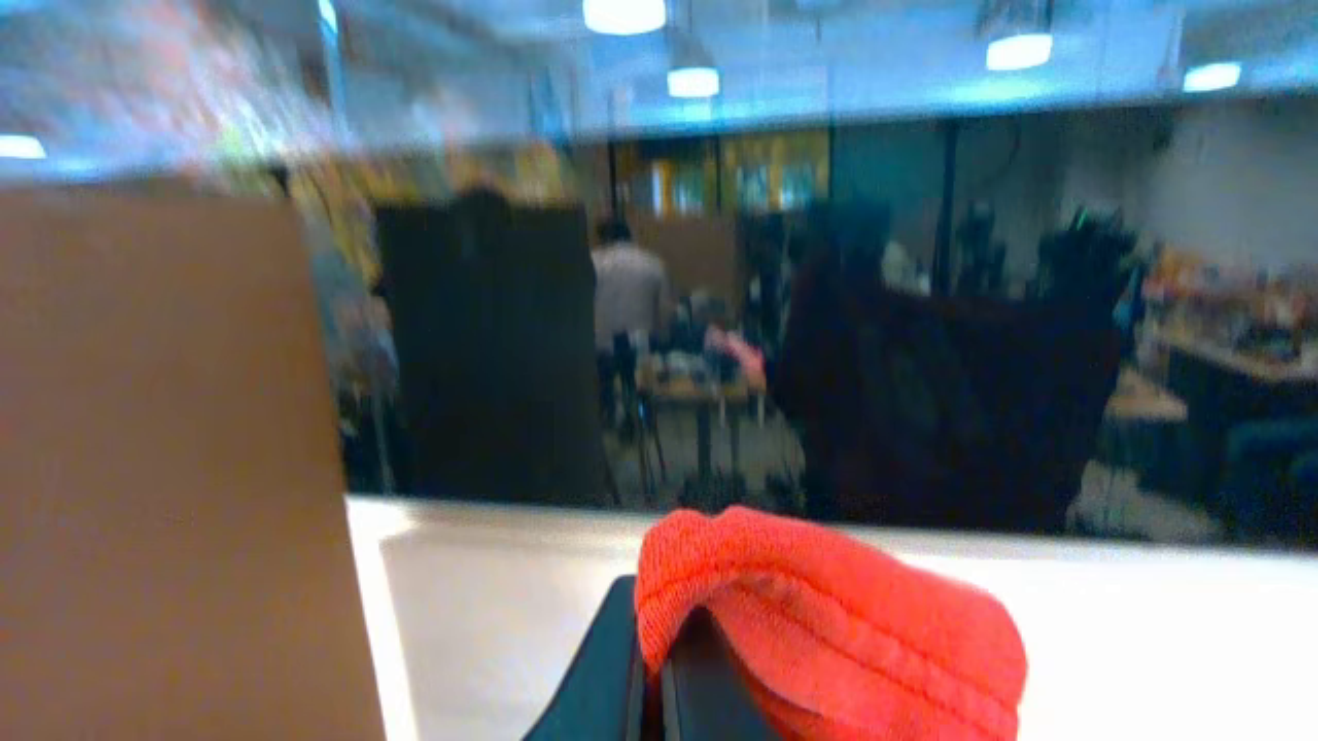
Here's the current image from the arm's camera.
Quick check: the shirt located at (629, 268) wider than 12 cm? no
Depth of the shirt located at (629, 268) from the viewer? 79.3 cm
